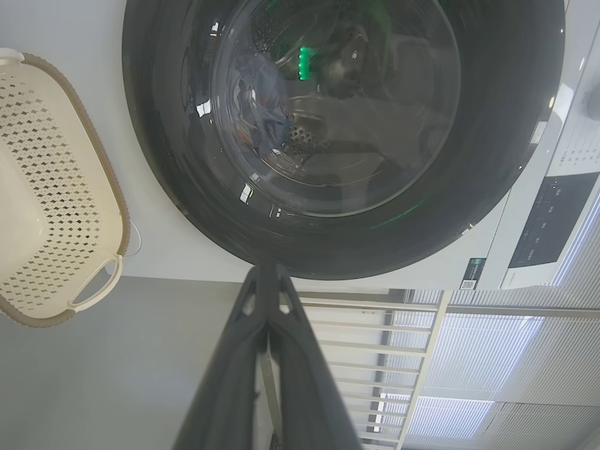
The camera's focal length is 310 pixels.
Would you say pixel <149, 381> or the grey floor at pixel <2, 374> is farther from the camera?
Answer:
That's pixel <149, 381>.
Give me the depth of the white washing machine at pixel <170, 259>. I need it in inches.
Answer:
Roughly 20.4 inches from the viewpoint.
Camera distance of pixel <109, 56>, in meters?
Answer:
0.345 meters from the camera.
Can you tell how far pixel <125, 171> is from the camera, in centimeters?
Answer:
Its depth is about 43.1 centimeters.
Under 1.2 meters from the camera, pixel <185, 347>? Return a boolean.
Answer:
True
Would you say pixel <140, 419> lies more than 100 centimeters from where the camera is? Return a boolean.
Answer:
False
